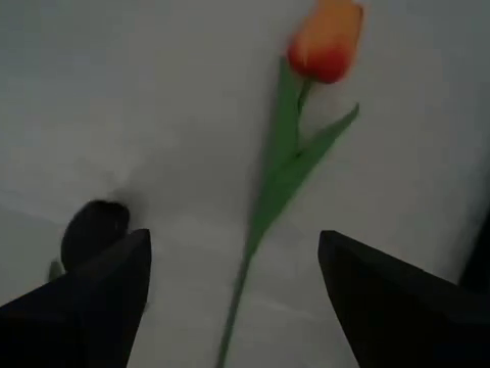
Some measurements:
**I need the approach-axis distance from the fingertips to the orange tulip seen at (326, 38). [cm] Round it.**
9

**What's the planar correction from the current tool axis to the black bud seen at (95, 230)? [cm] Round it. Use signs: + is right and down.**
[-7, 3]

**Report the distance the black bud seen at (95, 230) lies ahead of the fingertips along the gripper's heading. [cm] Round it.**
6

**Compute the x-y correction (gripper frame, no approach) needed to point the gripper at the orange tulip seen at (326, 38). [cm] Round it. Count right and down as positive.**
[5, -7]

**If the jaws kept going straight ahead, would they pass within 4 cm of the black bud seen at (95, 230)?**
no

